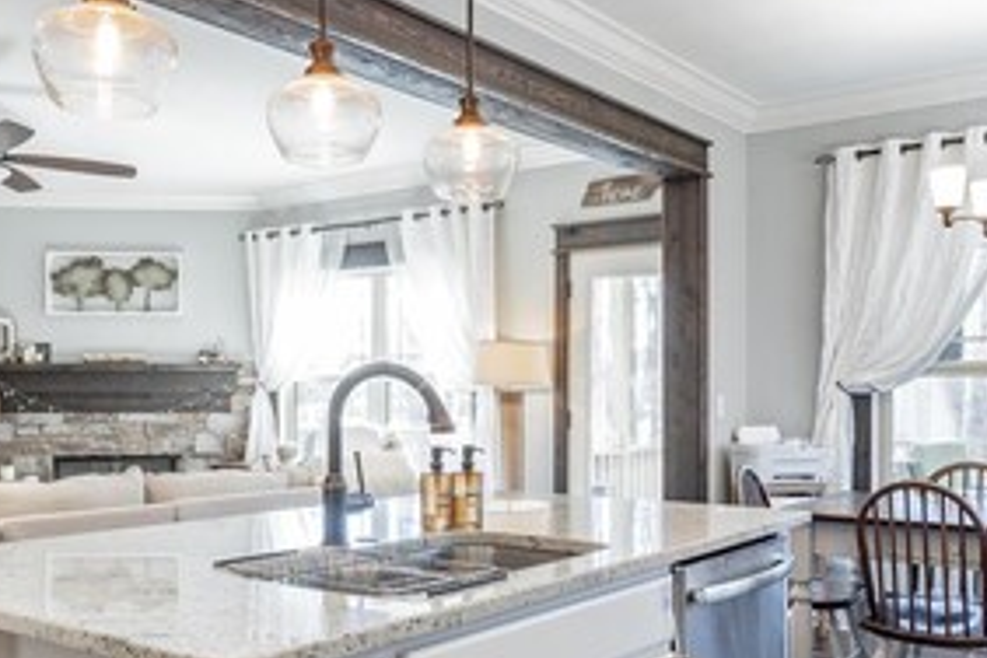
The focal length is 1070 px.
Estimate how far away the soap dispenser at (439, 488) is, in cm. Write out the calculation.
Opposite edges: (435, 443), (436, 534)
Actual span ~ 21.5 cm
Apparent span = sqrt((436 - 435)**2 + (534 - 443)**2) = 91 px
Distance from the camera = focal length * actual span / apparent span = 1070 * 21.5 / 91 = 252.8 cm
